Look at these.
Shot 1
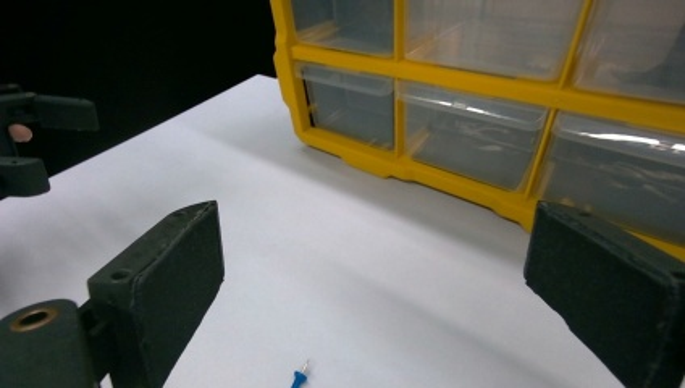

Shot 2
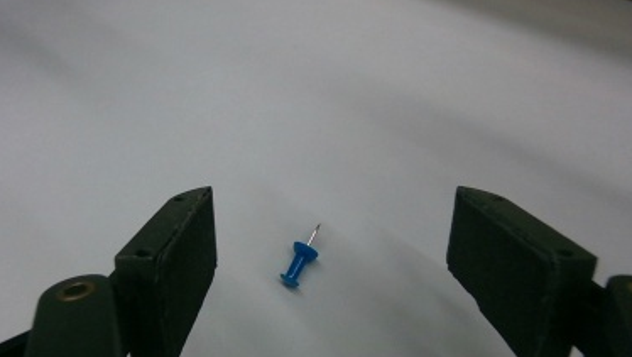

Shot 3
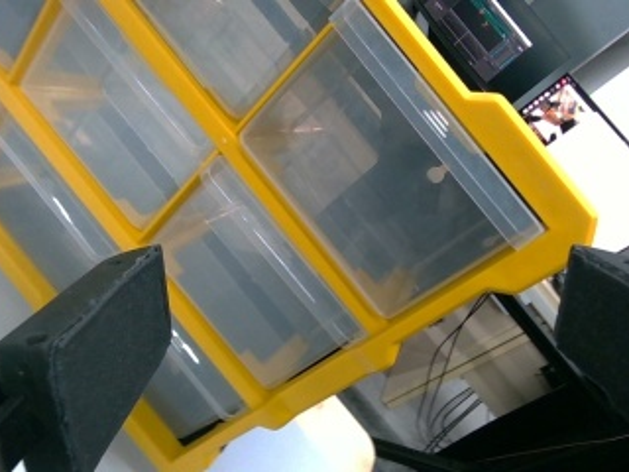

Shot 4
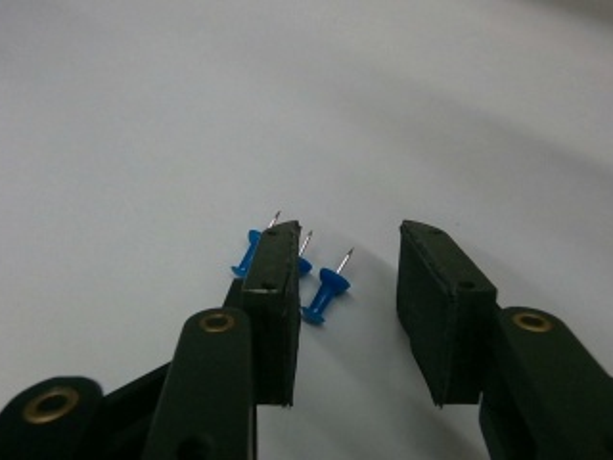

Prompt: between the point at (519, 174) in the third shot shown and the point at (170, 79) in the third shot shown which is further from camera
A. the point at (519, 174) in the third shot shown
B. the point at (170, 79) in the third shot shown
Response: B

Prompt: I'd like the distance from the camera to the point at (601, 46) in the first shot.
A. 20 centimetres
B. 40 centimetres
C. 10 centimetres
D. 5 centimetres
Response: A

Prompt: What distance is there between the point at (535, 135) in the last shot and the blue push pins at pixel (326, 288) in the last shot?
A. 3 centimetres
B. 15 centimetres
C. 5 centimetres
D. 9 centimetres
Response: D

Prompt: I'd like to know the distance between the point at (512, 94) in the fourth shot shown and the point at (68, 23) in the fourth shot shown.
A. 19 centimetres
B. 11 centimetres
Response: A

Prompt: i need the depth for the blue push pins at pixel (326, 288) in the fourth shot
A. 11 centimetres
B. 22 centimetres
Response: A

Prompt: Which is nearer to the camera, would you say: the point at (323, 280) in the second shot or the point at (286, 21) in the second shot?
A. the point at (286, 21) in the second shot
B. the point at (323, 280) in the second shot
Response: B

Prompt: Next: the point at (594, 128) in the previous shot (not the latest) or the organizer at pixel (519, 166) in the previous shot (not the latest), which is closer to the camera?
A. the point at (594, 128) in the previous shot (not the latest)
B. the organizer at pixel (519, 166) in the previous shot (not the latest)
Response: B

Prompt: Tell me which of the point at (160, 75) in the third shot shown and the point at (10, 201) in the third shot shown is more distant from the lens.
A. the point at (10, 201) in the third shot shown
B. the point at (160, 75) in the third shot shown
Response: A

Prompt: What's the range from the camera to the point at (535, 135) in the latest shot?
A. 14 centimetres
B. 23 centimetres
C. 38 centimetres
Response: A

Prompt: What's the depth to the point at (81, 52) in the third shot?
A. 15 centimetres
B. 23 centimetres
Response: B

